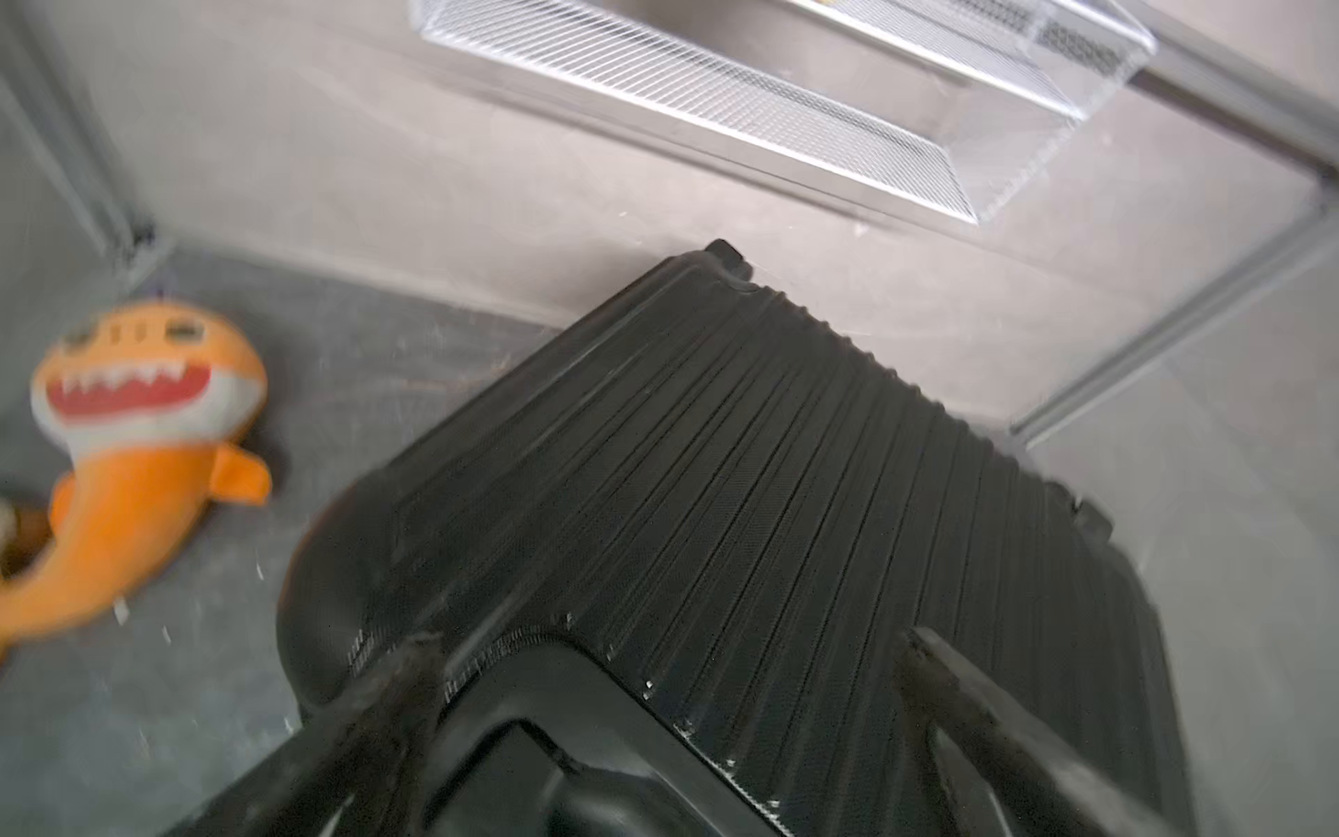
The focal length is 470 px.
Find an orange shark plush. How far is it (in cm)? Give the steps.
Pixel: (138, 448)
Edges: (135, 303), (135, 591)
Apparent size = 591 - 303 = 288 px
Real size ~ 19.4 cm
Distance = focal length * real size / apparent size = 470 * 19.4 / 288 = 31.7 cm
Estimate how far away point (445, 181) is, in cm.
47.3
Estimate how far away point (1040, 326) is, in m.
0.64
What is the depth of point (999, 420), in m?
0.74
